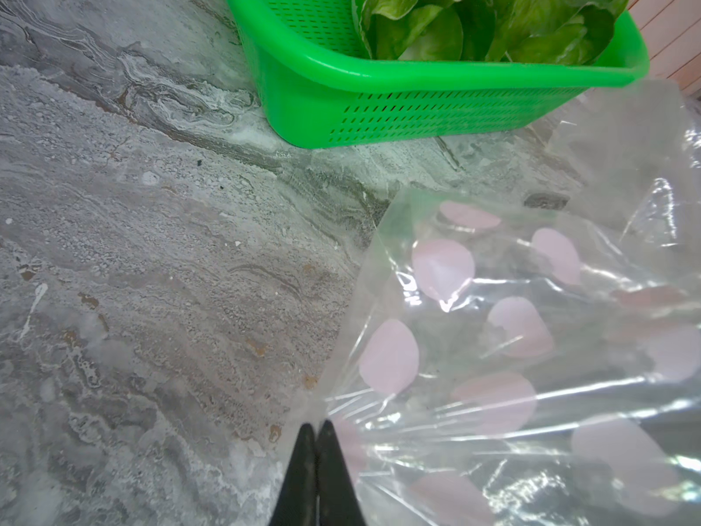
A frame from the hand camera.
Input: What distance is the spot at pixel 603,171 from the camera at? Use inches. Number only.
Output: 15.5
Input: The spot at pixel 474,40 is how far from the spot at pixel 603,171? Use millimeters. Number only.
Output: 264
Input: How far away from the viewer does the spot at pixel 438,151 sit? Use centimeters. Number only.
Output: 29.5
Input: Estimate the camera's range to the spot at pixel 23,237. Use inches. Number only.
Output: 5.8
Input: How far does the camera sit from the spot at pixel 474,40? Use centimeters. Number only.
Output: 24.3
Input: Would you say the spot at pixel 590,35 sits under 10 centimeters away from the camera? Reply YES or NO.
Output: NO.
